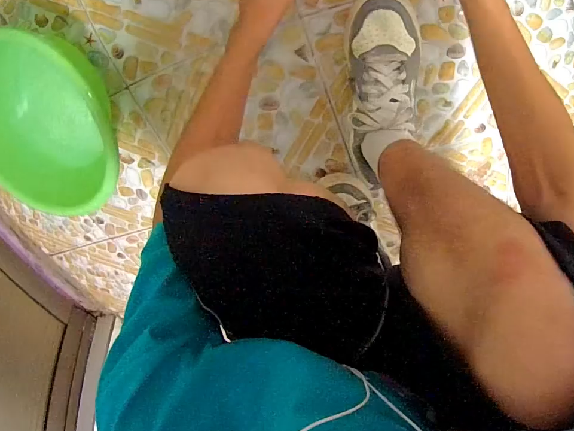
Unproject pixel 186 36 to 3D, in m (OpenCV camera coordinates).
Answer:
(-0.157, -0.249, 0.474)

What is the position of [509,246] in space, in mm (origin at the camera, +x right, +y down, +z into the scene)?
(128, 22, 186)

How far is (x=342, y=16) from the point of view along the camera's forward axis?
445 mm

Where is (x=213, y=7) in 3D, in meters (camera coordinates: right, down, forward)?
(-0.113, -0.276, 0.439)

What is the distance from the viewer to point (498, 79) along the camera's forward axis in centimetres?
27.9

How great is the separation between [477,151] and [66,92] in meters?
0.709

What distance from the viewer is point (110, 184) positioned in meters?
0.518

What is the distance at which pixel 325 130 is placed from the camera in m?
0.582

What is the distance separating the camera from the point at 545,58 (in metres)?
0.445

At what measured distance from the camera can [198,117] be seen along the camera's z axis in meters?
0.359

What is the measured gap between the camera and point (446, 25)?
1.405 feet

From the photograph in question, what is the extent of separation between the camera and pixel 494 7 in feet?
0.826

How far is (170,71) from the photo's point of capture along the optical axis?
0.518 metres
